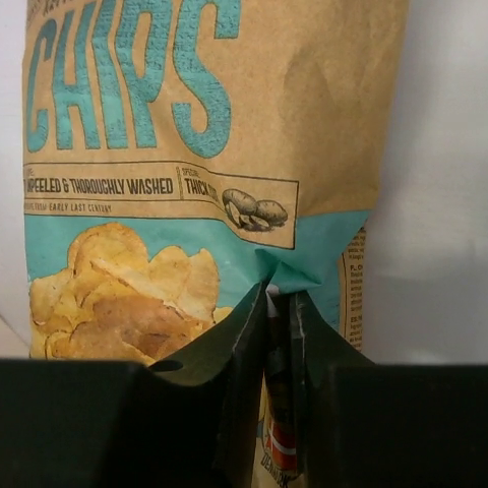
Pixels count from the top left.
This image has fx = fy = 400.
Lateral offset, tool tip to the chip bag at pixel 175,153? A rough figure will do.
Estimate: 4 centimetres to the left.

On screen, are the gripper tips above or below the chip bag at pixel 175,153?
In the image, the gripper tips are below the chip bag at pixel 175,153.

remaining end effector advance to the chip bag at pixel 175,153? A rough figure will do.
Around 3 centimetres forward.

